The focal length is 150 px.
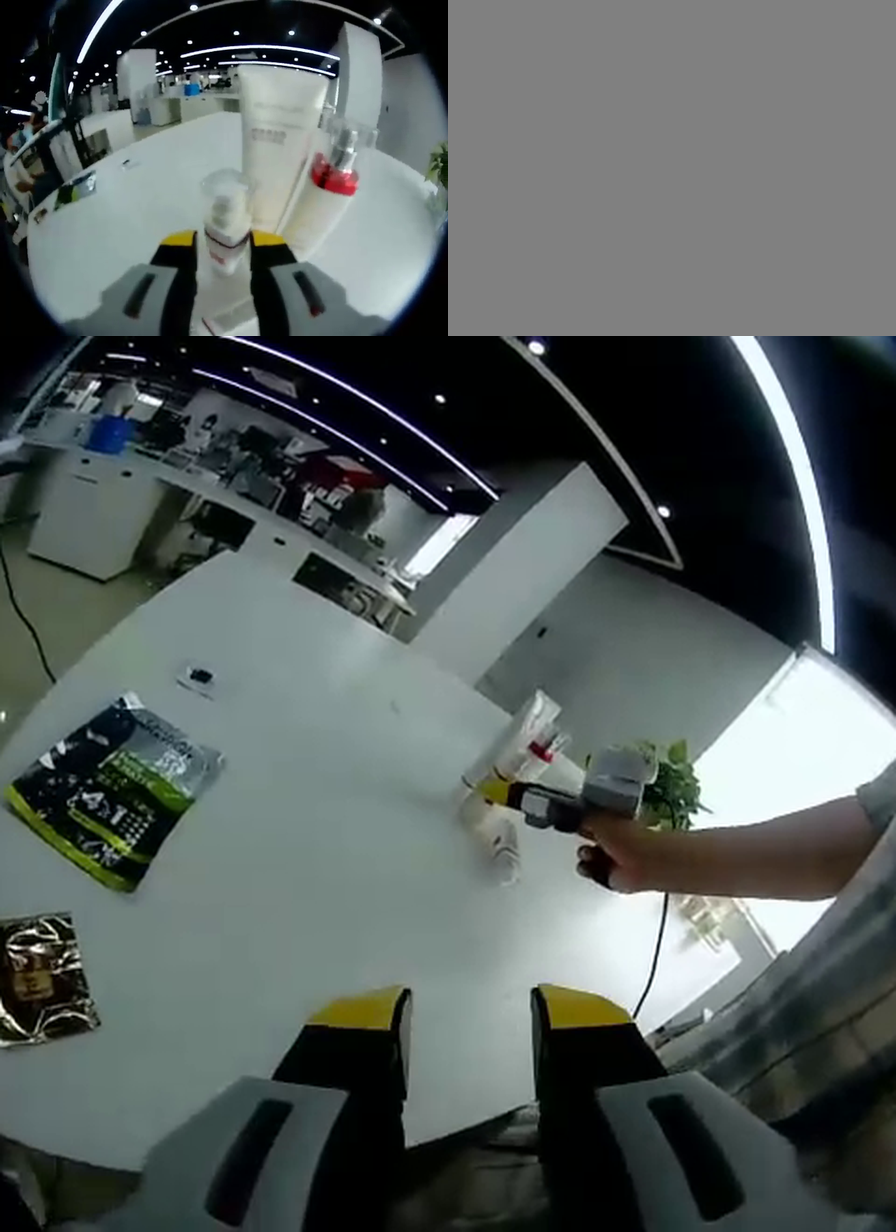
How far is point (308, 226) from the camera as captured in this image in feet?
0.303

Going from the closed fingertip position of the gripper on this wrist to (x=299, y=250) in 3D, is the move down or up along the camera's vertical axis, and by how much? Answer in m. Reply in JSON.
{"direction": "down", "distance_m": 0.026}

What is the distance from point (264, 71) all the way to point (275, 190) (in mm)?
84

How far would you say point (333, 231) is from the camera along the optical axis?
162 millimetres

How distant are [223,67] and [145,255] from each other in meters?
6.186

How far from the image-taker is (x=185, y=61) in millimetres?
4611

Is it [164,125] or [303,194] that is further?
[164,125]

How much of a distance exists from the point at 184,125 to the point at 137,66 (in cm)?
414.3

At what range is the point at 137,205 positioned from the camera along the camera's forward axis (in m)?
0.213

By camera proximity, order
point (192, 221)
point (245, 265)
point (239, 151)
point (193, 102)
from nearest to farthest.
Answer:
point (245, 265), point (192, 221), point (239, 151), point (193, 102)

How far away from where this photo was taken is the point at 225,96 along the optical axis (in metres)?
2.378

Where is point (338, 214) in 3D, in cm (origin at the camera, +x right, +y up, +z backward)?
(8.4, -3.6, -7.8)

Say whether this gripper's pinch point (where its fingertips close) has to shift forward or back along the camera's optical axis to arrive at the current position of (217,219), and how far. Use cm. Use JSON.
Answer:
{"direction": "back", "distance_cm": 4.2}

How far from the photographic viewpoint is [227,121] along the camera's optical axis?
27.80 inches

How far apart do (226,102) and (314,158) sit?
2.755m

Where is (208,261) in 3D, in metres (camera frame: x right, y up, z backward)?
(-0.018, -0.112, -0.143)

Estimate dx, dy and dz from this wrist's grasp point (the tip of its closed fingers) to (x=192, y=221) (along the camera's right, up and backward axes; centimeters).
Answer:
(-5.7, -2.4, -6.9)

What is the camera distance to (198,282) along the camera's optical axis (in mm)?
120

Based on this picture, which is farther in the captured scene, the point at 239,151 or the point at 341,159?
the point at 239,151

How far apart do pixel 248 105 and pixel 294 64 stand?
641.8 centimetres

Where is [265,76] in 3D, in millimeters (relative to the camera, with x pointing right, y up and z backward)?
(26, 57, -77)

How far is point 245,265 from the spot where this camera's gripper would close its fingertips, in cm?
6.1

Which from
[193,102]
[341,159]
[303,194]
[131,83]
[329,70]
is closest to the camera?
[341,159]

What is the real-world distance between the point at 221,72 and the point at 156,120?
11.482ft

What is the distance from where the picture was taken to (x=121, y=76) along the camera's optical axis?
2.979 m

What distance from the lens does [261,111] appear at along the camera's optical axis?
86 mm

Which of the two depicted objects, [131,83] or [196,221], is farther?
[131,83]
